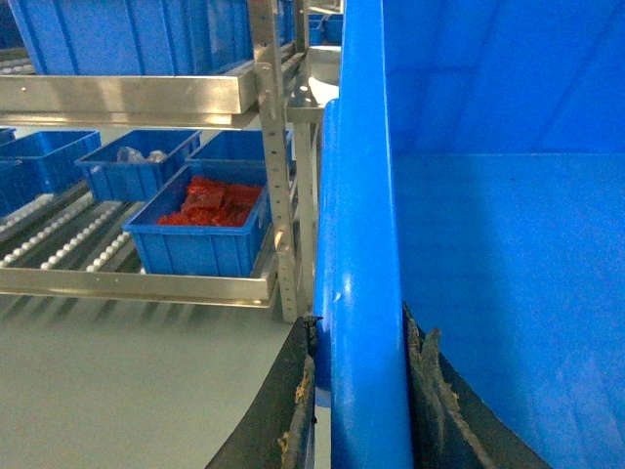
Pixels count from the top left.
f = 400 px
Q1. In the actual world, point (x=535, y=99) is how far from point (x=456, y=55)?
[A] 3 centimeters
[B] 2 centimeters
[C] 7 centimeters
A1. C

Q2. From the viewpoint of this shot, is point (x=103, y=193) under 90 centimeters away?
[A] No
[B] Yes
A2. A

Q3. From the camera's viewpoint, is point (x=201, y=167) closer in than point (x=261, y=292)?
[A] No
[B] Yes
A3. A

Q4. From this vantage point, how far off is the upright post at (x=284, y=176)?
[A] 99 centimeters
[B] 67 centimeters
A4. A

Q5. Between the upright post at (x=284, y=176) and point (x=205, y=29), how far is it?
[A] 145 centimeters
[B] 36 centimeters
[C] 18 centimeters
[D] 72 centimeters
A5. B

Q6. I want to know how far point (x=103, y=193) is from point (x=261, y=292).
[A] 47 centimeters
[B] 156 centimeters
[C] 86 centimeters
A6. C

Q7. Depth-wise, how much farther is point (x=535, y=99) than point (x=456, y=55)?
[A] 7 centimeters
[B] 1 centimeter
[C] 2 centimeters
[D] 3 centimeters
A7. D

